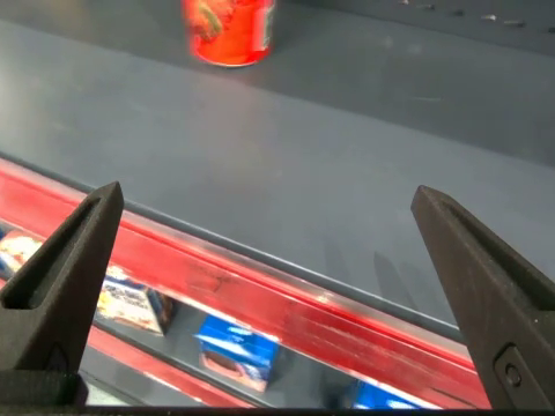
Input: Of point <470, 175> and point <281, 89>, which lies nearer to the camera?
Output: Point <470, 175> sits closer.
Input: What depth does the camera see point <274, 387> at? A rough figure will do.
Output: Approximately 0.49 m.
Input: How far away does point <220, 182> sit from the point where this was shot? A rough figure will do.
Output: Estimated at 0.22 m.
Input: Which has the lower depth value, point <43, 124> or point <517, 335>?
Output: Point <517, 335> is closest.
